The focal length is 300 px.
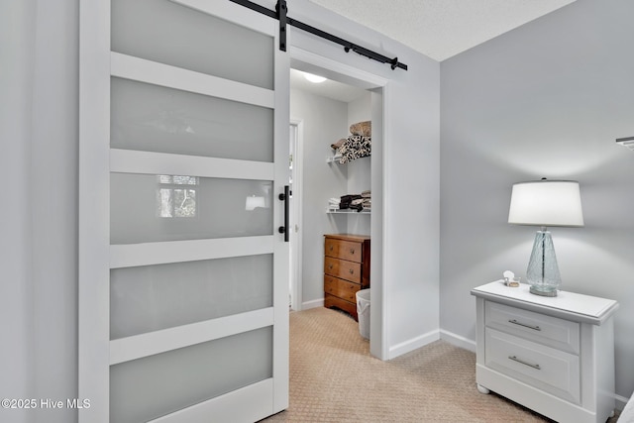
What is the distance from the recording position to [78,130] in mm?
1262

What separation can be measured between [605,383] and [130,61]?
2890 millimetres

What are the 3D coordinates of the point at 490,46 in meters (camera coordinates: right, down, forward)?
(1.39, -1.32, 2.38)

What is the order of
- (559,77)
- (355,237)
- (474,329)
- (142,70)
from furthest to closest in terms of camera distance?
(355,237)
(474,329)
(559,77)
(142,70)

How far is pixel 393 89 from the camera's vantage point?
7.88 ft

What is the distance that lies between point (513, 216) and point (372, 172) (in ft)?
3.35

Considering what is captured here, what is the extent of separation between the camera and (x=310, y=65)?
199cm

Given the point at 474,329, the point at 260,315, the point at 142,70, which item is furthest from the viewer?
the point at 474,329

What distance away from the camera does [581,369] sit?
154 centimetres

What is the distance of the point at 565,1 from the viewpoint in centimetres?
194

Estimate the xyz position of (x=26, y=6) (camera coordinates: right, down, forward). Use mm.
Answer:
(-1175, -829, 1207)

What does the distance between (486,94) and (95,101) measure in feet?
8.58

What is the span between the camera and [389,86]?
2367 mm

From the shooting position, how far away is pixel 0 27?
3.79 ft

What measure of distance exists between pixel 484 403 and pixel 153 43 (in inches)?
106

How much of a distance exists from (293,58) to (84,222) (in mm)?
1473

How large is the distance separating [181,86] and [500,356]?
93.5 inches

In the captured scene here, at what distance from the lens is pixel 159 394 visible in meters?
1.43

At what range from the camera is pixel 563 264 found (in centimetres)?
200

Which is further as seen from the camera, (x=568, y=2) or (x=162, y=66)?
(x=568, y=2)

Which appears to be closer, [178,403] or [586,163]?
[178,403]

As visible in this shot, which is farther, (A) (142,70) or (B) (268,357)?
(B) (268,357)

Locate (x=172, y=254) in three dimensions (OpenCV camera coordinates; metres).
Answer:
(-0.69, 0.20, 1.43)
